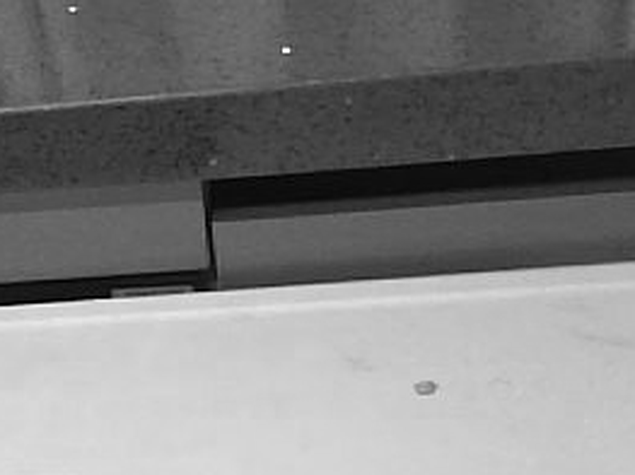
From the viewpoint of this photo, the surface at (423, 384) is 475 mm away.
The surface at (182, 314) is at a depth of 535 mm.
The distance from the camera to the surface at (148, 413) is 463 mm.
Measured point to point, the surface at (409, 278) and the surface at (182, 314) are 107 mm apart.
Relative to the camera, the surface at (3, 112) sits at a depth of 503 mm.
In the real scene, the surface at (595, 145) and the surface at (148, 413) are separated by 216 mm, point to point.
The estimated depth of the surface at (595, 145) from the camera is 522 mm.
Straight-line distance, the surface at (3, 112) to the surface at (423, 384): 210 mm.
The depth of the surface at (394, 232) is 559 mm.
